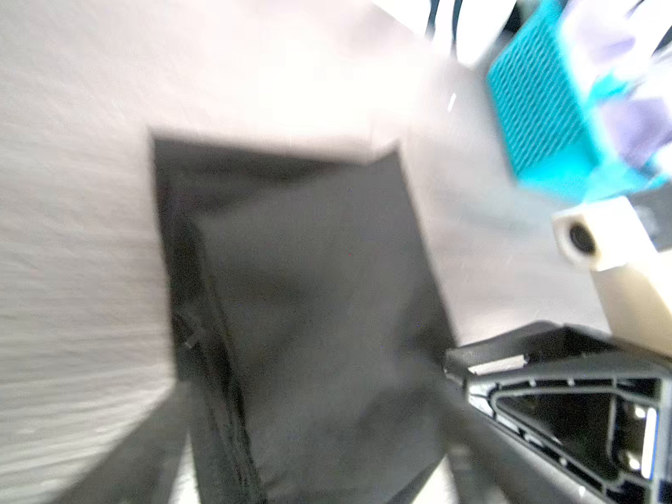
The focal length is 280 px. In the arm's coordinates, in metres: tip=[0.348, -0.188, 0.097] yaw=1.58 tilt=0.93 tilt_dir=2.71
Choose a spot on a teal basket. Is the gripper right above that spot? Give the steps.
Teal basket: pixel (566, 161)
Spot straight below the gripper: (238, 383)
Error right in the picture ~ 0.384 m
Error up in the picture ~ 0.222 m
Picture right, in the arm's axes = (cos(yaw), sin(yaw)) = (cos(1.58), sin(1.58)) = (-0.009, 1.000)
Picture up, in the arm's axes = (-sin(yaw), cos(yaw)) = (-1.000, -0.009)
Move = error right * picture right + error up * picture up = 0.384 * (-0.009, 1.000) + 0.222 * (-1.000, -0.009) = (-0.225, 0.382) m
New position = tip + move = (0.348, -0.188) + (-0.225, 0.382) = (0.123, 0.194) m
Distance to move = sqrt((-0.225)**2 + 0.382**2) = 0.443 m
Lined up (within 0.02 m)? 0.443 >= 0.02, so no
